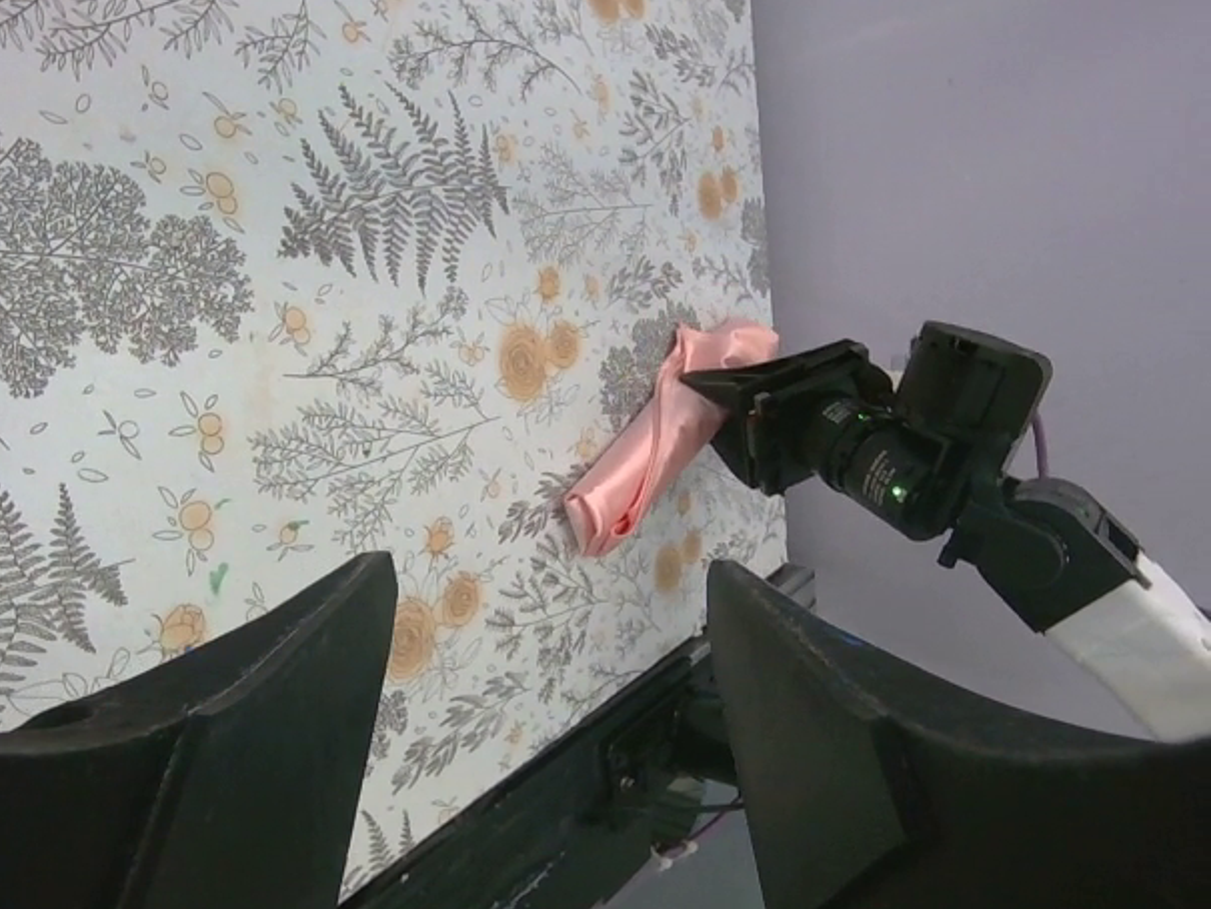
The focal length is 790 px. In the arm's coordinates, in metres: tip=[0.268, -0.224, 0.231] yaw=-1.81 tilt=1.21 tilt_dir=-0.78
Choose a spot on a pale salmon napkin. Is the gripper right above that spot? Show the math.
Pale salmon napkin: at (679, 421)
Where the gripper would land: (73, 544)
Offset right in the picture ≈ 0.368 m
Offset up in the picture ≈ 0.077 m
Picture right, in the arm's axes = (cos(yaw), sin(yaw)) = (cos(-1.81), sin(-1.81)) = (-0.237, -0.972)
Picture up, in the arm's axes = (-sin(yaw), cos(yaw)) = (0.972, -0.237)
Move = offset right × picture right + offset up × picture up = 0.368 × (-0.237, -0.972) + 0.077 × (0.972, -0.237) = (-0.012, -0.376) m
Target = tip + move = (0.268, -0.224) + (-0.012, -0.376) = (0.256, -0.600) m
Distance to move = √((-0.012)² + (-0.376)²) = 0.376 m
Lined up (within 0.02 m)? 0.376 ≥ 0.02, so no
